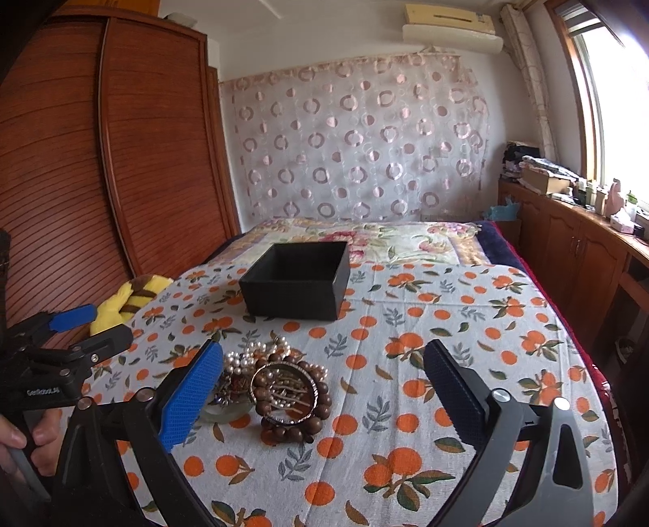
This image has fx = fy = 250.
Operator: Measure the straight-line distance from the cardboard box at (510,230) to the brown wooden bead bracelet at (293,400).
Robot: approximately 191.5 cm
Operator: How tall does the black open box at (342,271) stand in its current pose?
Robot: approximately 5.7 cm
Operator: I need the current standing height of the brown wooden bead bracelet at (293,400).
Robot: approximately 2.8 cm
